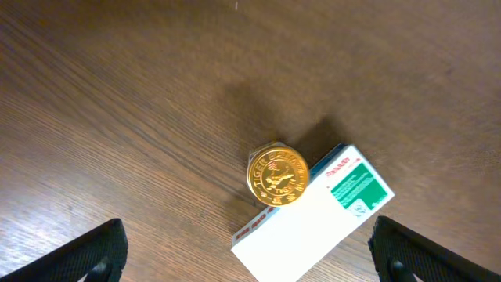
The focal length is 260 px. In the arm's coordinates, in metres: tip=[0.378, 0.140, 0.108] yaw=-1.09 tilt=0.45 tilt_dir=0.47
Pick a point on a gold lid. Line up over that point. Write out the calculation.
Gold lid: at (277, 171)
Going straight down, the gripper lands at: (249, 192)
Offset right in the image: about 0.018 m
Offset up in the image: about 0.014 m
Image right, in the arm's axes = (cos(yaw), sin(yaw)) = (cos(-1.09), sin(-1.09)) = (0.462, -0.887)
Image up, in the arm's axes = (-sin(yaw), cos(yaw)) = (0.887, 0.462)
Move = offset right * image right + offset up * image up = 0.018 * (0.462, -0.887) + 0.014 * (0.887, 0.462) = (0.021, -0.009) m
Target = tip + move = (0.378, 0.140) + (0.021, -0.009) = (0.399, 0.131) m
Length of the move = sqrt(0.021^2 + (-0.009)^2) = 0.023 m
Lined up before moving (within 0.02 m)? 0.023 >= 0.02, so no
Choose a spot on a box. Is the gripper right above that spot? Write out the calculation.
Box: at (294, 232)
Going straight down, the gripper lands at: (249, 192)
Offset right in the image: about 0.034 m
Offset up in the image: about -0.035 m
Image right, in the arm's axes = (cos(yaw), sin(yaw)) = (cos(-1.09), sin(-1.09)) = (0.462, -0.887)
Image up, in the arm's axes = (-sin(yaw), cos(yaw)) = (0.887, 0.462)
Move = offset right * image right + offset up * image up = 0.034 * (0.462, -0.887) + (-0.035) * (0.887, 0.462) = (-0.015, -0.046) m
Target = tip + move = (0.378, 0.140) + (-0.015, -0.046) = (0.363, 0.094) m
Length of the move = sqrt((-0.015)^2 + (-0.046)^2) = 0.048 m
Lined up (within 0.02 m)? 0.048 >= 0.02, so no
